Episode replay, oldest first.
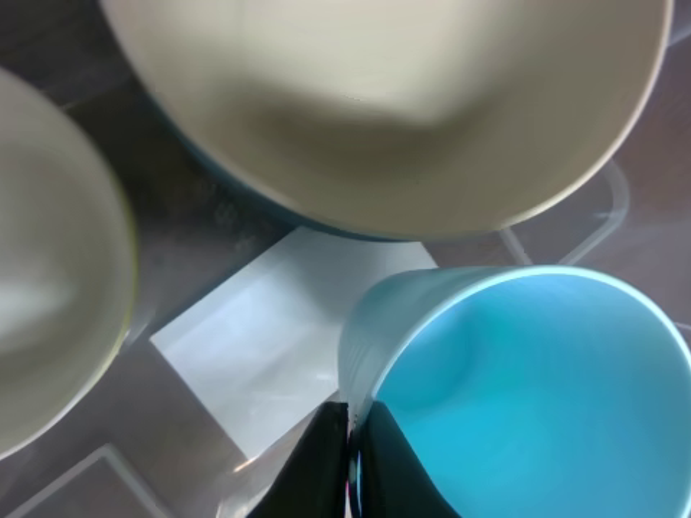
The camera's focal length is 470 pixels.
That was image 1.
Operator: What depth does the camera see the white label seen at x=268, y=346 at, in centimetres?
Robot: Roughly 21.3 cm.
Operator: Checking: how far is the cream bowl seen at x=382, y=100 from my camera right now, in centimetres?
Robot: Its depth is about 20.1 cm.
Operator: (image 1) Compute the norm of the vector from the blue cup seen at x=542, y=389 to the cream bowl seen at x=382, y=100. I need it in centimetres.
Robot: Looks like 13.0 cm.
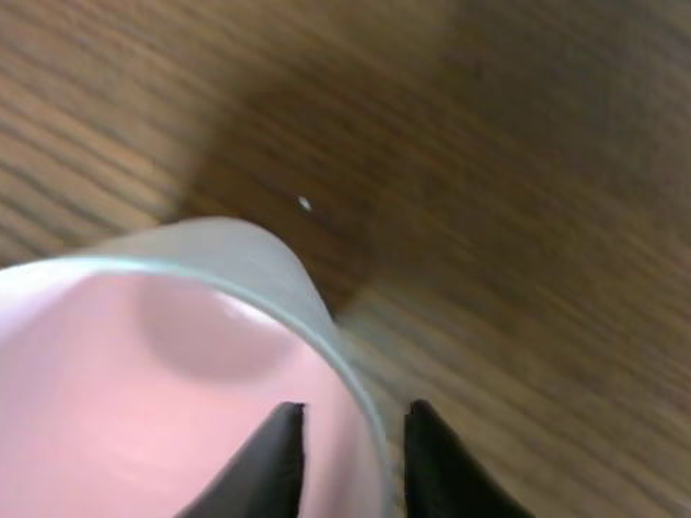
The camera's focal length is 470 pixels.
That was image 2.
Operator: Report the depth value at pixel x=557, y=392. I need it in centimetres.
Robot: Looks like 15.7 cm.
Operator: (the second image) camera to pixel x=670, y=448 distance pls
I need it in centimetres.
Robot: 16.0 cm from the camera.
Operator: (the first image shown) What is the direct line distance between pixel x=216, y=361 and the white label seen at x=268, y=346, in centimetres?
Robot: I'd say 2.4 cm.
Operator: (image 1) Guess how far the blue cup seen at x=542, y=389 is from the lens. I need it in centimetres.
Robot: Close to 14.4 cm.
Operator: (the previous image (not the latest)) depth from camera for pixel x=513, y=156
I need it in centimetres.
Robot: Approximately 16.6 cm.
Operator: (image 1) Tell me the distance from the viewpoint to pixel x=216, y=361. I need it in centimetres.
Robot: 20.8 cm from the camera.
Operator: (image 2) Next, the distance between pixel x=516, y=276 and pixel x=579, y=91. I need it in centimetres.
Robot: Best guess: 6.0 cm.
